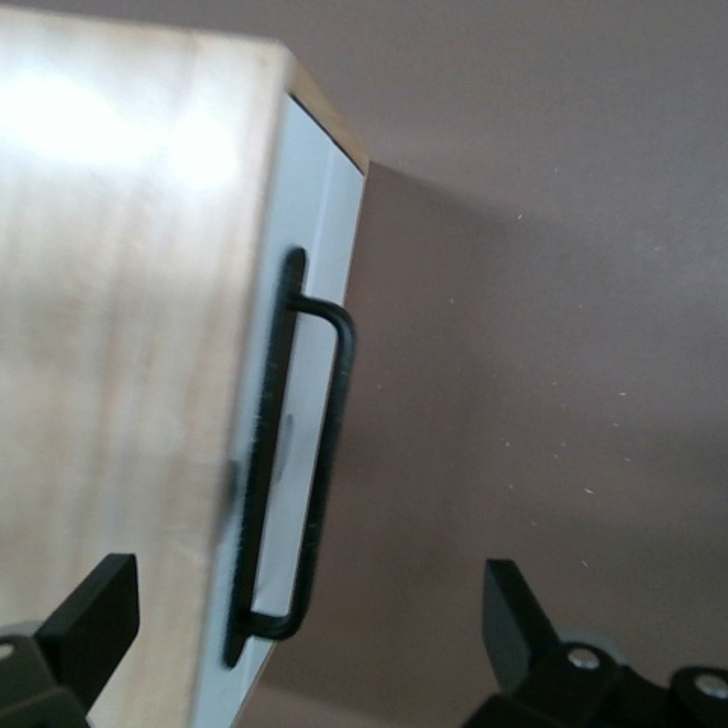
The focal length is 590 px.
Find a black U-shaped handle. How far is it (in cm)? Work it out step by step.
Pixel: (247, 622)
Edge pixels: (263, 638), (319, 301)
Apparent span = √((319 - 263)² + (638 - 301)²) = 342 px
Real span ≈ 15.7 cm
Depth = focal length × real span / apparent span = 590 × 15.7 / 342 = 27.1 cm
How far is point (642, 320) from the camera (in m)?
0.382
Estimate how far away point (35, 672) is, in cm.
9.8
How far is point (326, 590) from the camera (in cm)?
45.0
